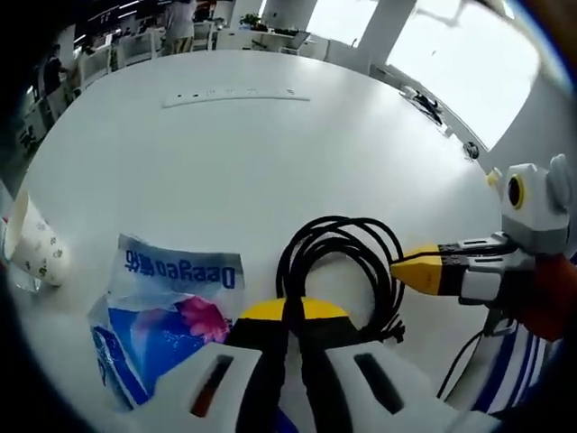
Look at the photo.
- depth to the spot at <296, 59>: 60.5 centimeters
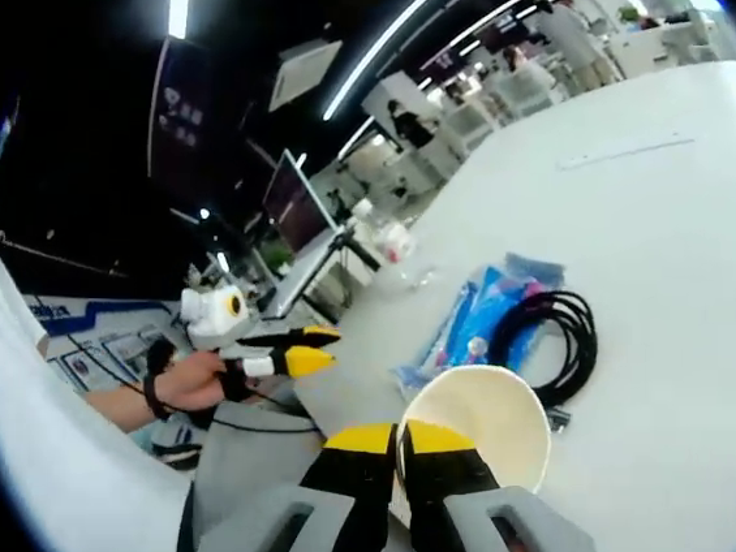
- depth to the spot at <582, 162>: 34.6 centimeters
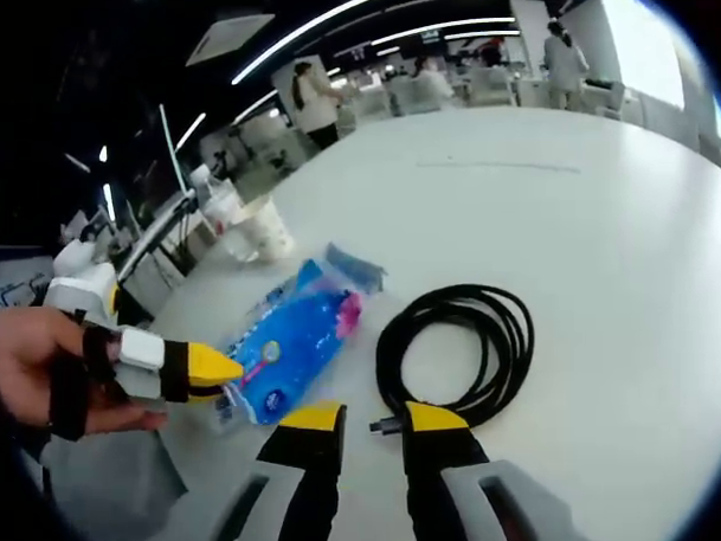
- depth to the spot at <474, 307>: 18.0 centimeters
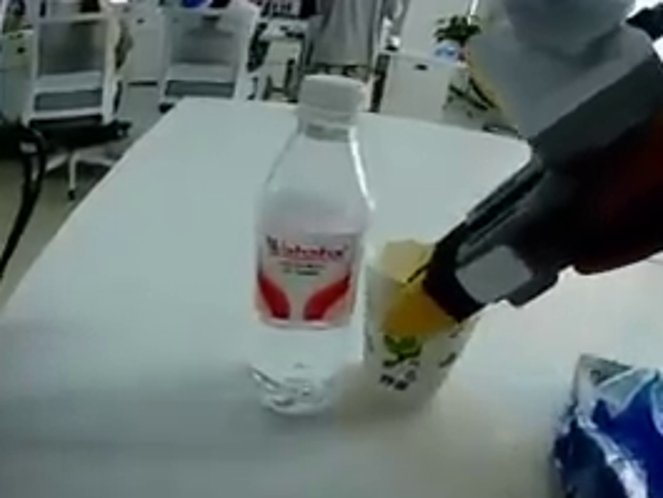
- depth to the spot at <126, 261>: 43.0 centimeters
